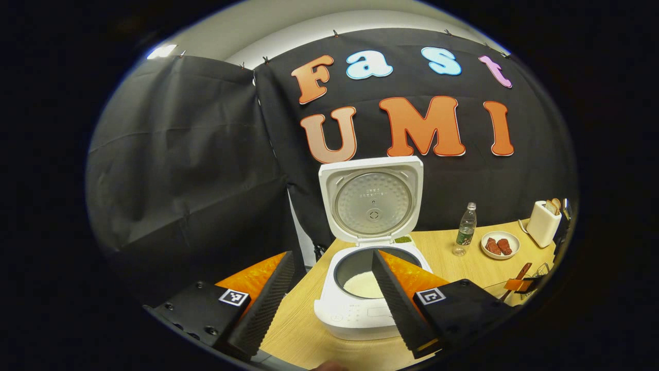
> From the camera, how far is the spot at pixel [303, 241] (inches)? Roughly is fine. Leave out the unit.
47
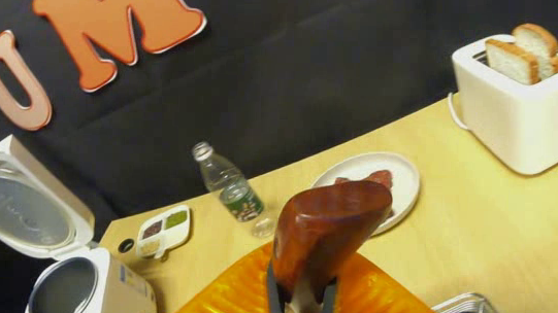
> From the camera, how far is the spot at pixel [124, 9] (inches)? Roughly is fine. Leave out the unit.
22
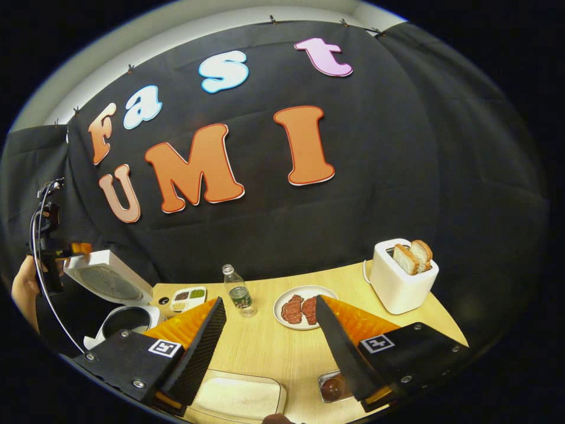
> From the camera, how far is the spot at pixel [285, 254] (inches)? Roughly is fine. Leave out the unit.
28
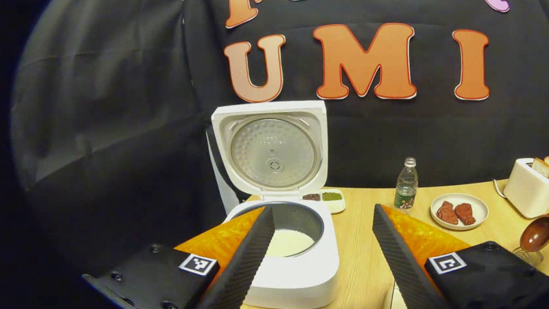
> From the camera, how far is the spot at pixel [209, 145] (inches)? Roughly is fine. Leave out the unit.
46
